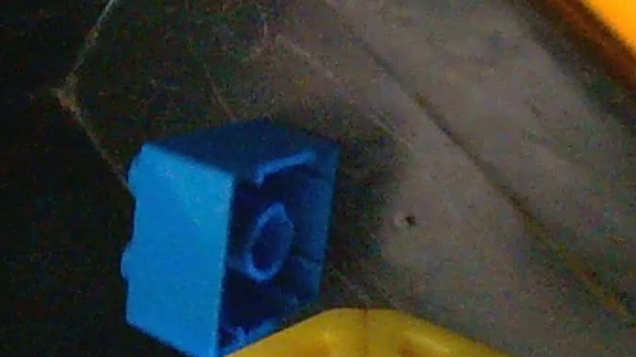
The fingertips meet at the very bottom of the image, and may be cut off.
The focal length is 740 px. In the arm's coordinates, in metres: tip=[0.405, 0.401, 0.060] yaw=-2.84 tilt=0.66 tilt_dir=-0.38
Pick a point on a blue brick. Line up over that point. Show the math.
Blue brick: pixel (231, 235)
Where the gripper would land: (487, 259)
Offset right in the picture ≈ -0.031 m
Offset up in the picture ≈ 0.008 m
Picture right, in the arm's axes = (cos(yaw), sin(yaw)) = (cos(-2.84), sin(-2.84)) = (-0.955, -0.297)
Picture up, in the arm's axes = (-sin(yaw), cos(yaw)) = (0.297, -0.955)
Move = offset right × picture right + offset up × picture up = -0.031 × (-0.955, -0.297) + 0.008 × (0.297, -0.955) = (0.032, 0.002) m
New position = tip + move = (0.405, 0.401) + (0.032, 0.002) = (0.437, 0.403) m
Distance to move = √(0.032² + 0.002²) = 0.032 m
Lined up before the move (within 0.02 m)? 0.032 ≥ 0.02, so no
